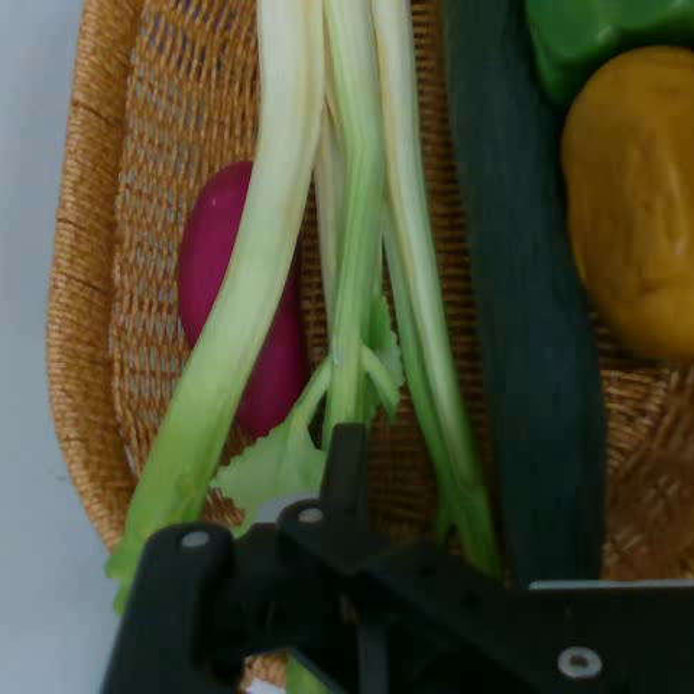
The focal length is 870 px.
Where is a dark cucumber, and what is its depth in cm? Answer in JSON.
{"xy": [521, 333], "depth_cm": 26.3}
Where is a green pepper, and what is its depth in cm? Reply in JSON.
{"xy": [625, 32], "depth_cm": 26.7}
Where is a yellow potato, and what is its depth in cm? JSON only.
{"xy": [674, 195], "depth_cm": 24.2}
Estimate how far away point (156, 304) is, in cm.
35.3
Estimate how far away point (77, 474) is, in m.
0.30
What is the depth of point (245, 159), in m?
0.38
